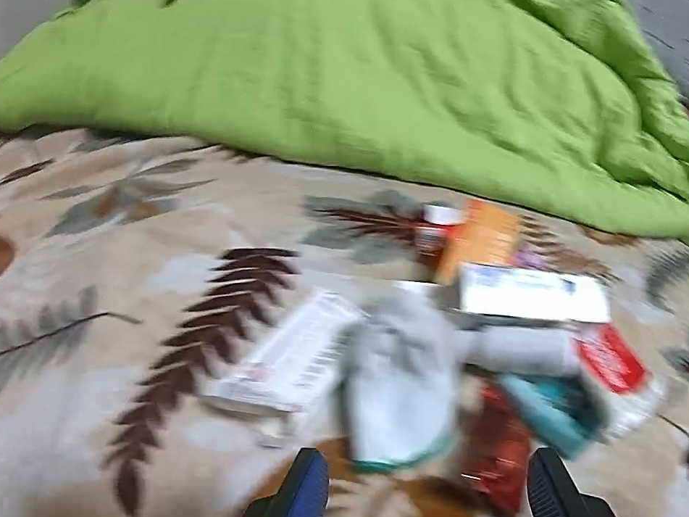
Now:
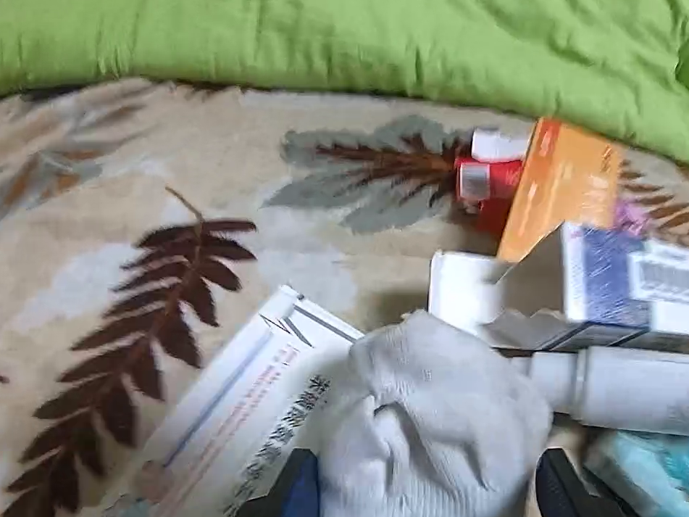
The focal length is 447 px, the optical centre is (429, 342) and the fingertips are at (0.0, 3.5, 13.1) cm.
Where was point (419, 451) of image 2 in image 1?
[405, 355]
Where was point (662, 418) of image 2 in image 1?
[528, 365]
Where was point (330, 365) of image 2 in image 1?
[350, 327]
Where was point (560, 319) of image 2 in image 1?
[464, 313]
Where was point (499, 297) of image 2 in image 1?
[437, 305]
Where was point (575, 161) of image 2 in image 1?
[488, 224]
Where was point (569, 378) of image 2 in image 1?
[475, 344]
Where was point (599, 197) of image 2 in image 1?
[504, 247]
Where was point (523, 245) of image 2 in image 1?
[452, 275]
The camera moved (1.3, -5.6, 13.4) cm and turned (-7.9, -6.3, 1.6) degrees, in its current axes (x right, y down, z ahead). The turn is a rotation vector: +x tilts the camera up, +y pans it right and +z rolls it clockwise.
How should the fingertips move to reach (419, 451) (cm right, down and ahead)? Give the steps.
Same point in image 1: (405, 355)
Lens distortion: small
With the camera's turn undone = (405, 355) rotated by (7.9, 6.3, -1.6) degrees = (454, 293)
Parallax in y = 293 - 451 = -158 px
Pixels from centre = 293 - 342 = -49 px
Depth = (focal length · move down - pixels from centre · move ahead) / parallax = (447 · (-5.6) - (-49) · 13.4) / (-158) = (-2503.2 - (-656.6)) / (-158) = -1846.6 / (-158) = 11.7 cm
Right of the camera = (x - centre x) · depth / focal length = (419 - 429) · 11.7 / 447 = -0.3 cm
Down from the camera = (y - centre y) · depth / focal length = (451 - 342) · 11.7 / 447 = 2.9 cm
Offset = (right, down, depth) - fingertips = (-0.3, 2.9, 11.7) - (0.0, 3.5, 13.1) = (-0.3, -0.6, -1.4) cm
Between the fingers? yes
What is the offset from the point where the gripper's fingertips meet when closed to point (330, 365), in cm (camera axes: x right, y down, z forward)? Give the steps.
Same point in image 1: (350, 327)
Lens distortion: small
With the camera's turn undone = (350, 327) rotated by (7.9, 6.3, -1.6) degrees = (398, 267)
Parallax in y = 267 - 365 = -98 px
Pixels from centre = 267 - 342 = -75 px
Depth = (focal length · move down - pixels from centre · move ahead) / parallax = (447 · (-5.6) - (-75) · 13.4) / (-98) = (-2503.2 - (-1005)) / (-98) = -1498.2 / (-98) = 15.3 cm
Right of the camera = (x - centre x) · depth / focal length = (330 - 429) · 15.3 / 447 = -3.4 cm
Down from the camera = (y - centre y) · depth / focal length = (365 - 342) · 15.3 / 447 = 0.8 cm
Offset = (right, down, depth) - fingertips = (-3.4, 0.8, 15.3) - (0.0, 3.5, 13.1) = (-3.4, -2.7, 2.2) cm
Between the fingers? no
